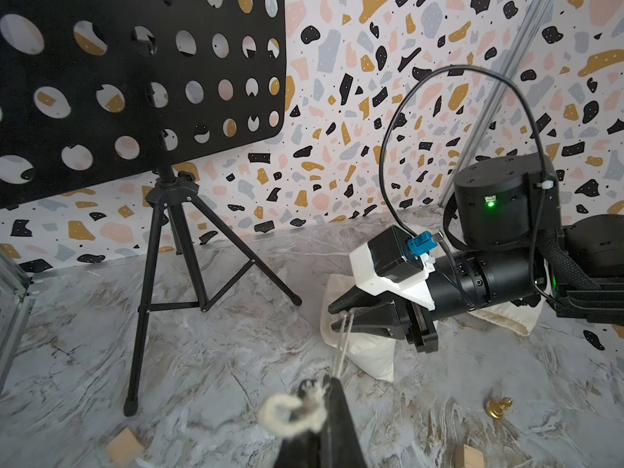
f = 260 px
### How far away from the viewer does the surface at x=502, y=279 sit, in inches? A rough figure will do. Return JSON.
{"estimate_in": 9}

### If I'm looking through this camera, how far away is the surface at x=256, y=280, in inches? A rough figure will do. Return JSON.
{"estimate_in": 24}

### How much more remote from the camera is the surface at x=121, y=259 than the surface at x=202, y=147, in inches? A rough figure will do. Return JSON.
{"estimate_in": 10}

